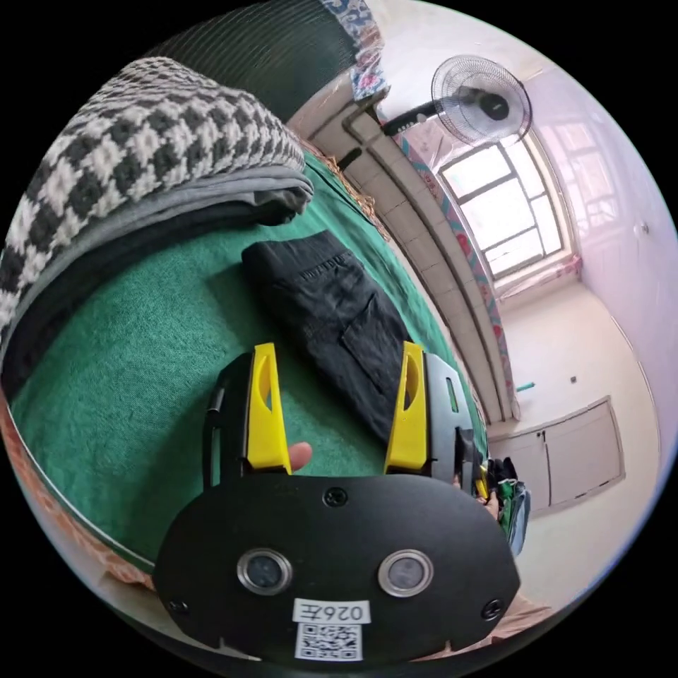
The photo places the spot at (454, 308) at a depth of 1603 millimeters.
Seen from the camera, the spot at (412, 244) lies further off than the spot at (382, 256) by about 774 millimeters.
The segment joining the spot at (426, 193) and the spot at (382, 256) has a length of 1011 millimeters.
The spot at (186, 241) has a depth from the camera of 160 millimeters.
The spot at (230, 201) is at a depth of 168 millimeters.
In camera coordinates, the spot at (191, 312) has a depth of 155 millimeters.
